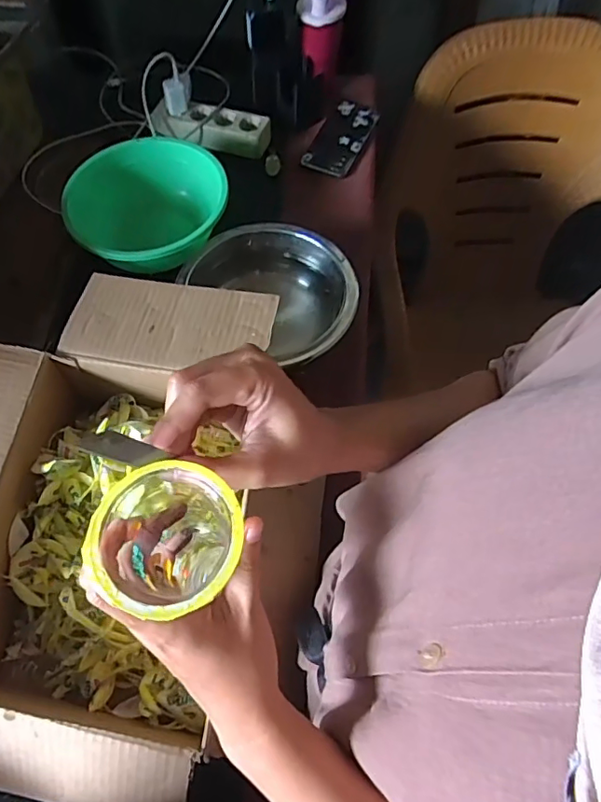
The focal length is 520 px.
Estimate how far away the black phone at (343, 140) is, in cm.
85.6
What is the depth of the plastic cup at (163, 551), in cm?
29.0
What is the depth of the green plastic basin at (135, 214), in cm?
74.9
